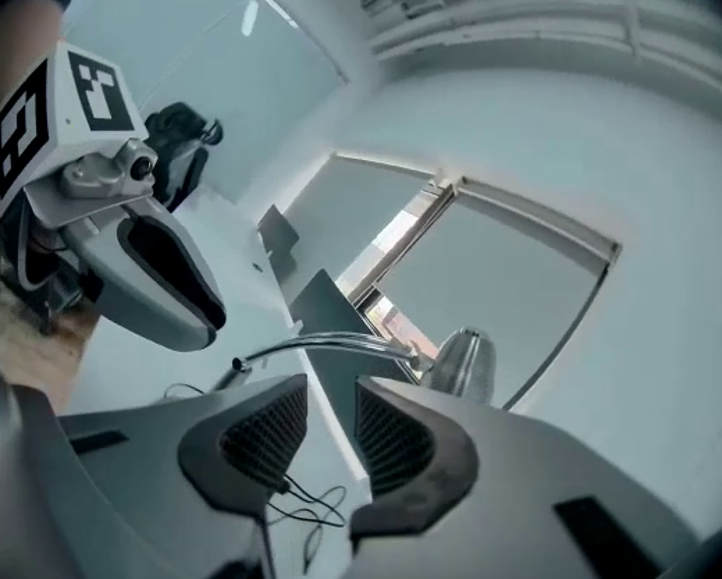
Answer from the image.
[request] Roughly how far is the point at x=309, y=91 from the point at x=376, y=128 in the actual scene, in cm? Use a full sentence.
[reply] Going straight from the point at x=309, y=91 to the point at x=376, y=128 covers 79.3 centimeters.
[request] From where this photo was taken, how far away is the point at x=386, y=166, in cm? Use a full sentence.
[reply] The z-distance from the camera to the point at x=386, y=166 is 127.0 centimeters.
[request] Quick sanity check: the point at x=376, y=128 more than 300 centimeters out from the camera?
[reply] No.
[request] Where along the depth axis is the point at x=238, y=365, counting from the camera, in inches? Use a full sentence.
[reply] The point at x=238, y=365 lies at roughly 7.1 inches from the camera.
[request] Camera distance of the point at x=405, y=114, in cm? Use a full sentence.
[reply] The point at x=405, y=114 is at a depth of 122.9 centimeters.
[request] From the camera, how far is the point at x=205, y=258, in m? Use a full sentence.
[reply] The point at x=205, y=258 is at a depth of 0.688 meters.
